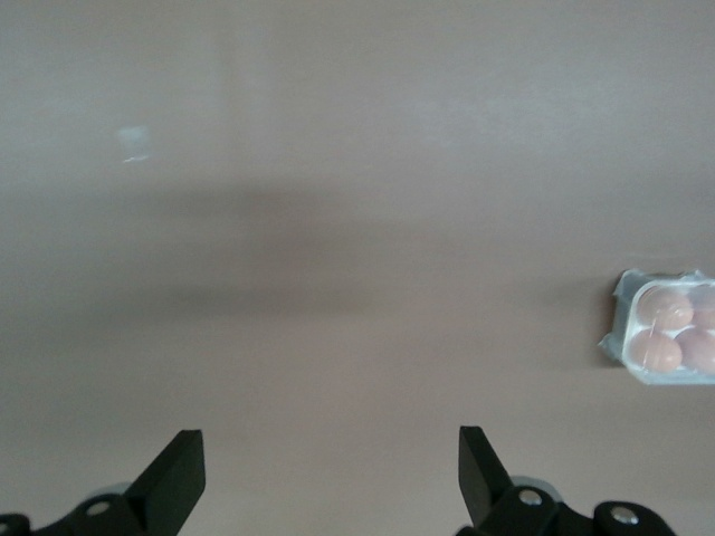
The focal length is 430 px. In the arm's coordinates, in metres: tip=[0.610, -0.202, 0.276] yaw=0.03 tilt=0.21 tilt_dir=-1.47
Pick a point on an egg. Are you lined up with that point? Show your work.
Egg: pixel (654, 351)
Spot straight below the gripper: (345, 253)
Offset right in the picture ≈ 0.298 m
Offset up in the picture ≈ -0.093 m
Picture right, in the arm's axes = (cos(yaw), sin(yaw)) = (cos(0.03), sin(0.03)) = (1.000, 0.030)
Picture up, in the arm's axes = (-sin(yaw), cos(yaw)) = (-0.030, 1.000)
Move = offset right · picture right + offset up · picture up = 0.298 · (1.000, 0.030) + (-0.093) · (-0.030, 1.000) = (0.301, -0.084) m
Target = tip + move = (0.610, -0.202) + (0.301, -0.084) = (0.911, -0.286) m
Distance to move = √(0.301² + (-0.084)²) = 0.313 m
Lined up (within 0.02 m)? 0.313 ≥ 0.02, so no
